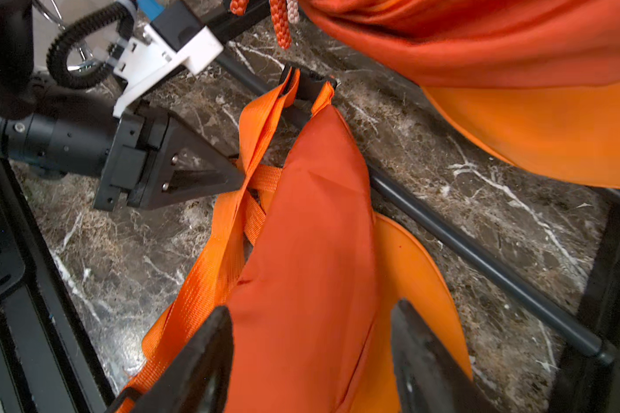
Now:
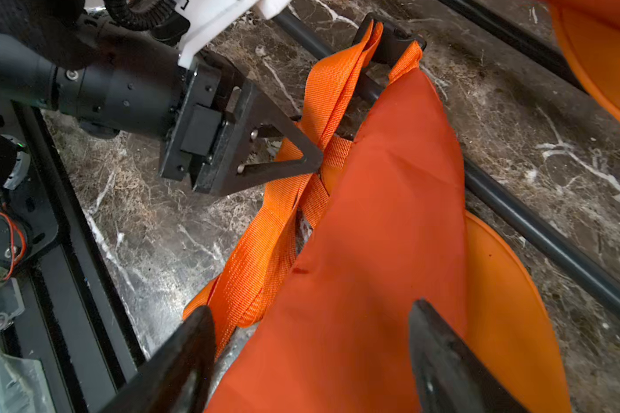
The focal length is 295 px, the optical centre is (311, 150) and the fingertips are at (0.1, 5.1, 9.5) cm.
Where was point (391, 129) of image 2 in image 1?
[310, 153]
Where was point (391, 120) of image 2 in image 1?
[310, 146]
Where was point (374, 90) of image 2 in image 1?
[302, 124]
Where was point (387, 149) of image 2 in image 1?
[308, 169]
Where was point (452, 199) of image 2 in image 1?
[361, 204]
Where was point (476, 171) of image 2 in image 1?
[398, 189]
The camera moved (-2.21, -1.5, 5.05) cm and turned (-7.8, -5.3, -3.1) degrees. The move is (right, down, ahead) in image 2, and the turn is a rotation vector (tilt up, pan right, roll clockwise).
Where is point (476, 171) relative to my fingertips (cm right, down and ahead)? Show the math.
In image 1: (398, 189)
Lens distortion: small
Without the rotation = (398, 189) rotated by (7.8, 5.3, 3.1) degrees = (426, 155)
Parallax in x = 426 − 476 = -50 px
Pixels from centre = 426 − 311 = 115 px
Depth = (focal length × move right − pixels from centre × move ahead) ÷ parallax = (295 × (-2.21) − 115 × 5.05) ÷ (-50) = (-651.95 − 580.75) ÷ (-50) = -1232.7 ÷ (-50) = 24.7 cm
Right of the camera = (x − centre x) × depth ÷ focal length = (476 − 311) × 24.7 ÷ 295 = 13.8 cm
Down from the camera = (y − centre y) × depth ÷ focal length = (171 − 150) × 24.7 ÷ 295 = 1.8 cm
From the fingertips = (right, down, depth) − fingertips = (13.8, 1.8, 24.7) − (0.1, 5.1, 9.5) = (13.7, -3.3, 15.2) cm
Would the fingertips close on that exact spot? no
